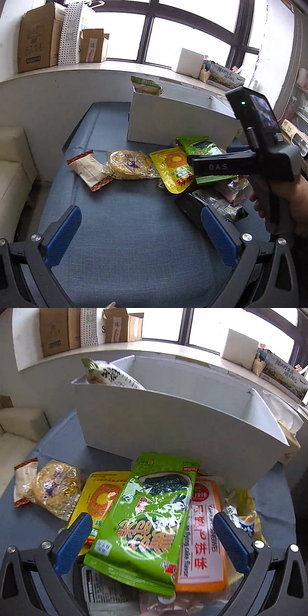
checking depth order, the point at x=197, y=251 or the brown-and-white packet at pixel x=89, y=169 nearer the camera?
the point at x=197, y=251

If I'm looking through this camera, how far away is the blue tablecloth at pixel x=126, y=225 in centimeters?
approx. 18.8 centimeters

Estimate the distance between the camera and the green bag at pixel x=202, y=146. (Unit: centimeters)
approx. 29.6 centimeters

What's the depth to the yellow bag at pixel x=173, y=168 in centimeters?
approx. 26.0 centimeters

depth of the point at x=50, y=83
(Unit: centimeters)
approx. 41.8 centimeters

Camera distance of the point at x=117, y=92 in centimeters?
approx. 50.7 centimeters

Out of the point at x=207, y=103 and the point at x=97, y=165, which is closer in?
the point at x=97, y=165

